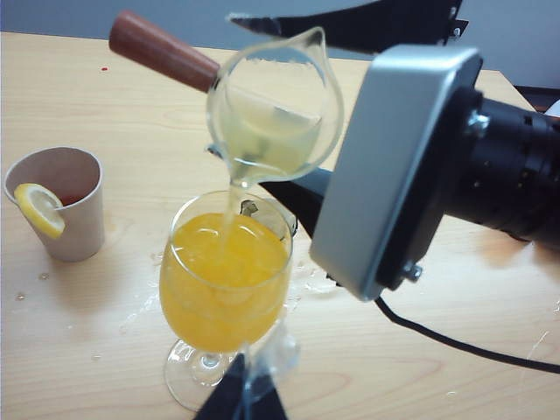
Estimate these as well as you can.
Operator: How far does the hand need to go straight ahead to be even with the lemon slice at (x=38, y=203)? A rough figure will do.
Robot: 20 centimeters.
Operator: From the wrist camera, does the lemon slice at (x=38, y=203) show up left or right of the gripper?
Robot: Left.
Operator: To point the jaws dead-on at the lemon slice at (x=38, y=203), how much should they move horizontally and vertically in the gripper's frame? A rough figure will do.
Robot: 18 centimeters left and 6 centimeters down.
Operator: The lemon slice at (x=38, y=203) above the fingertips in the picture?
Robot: Yes.
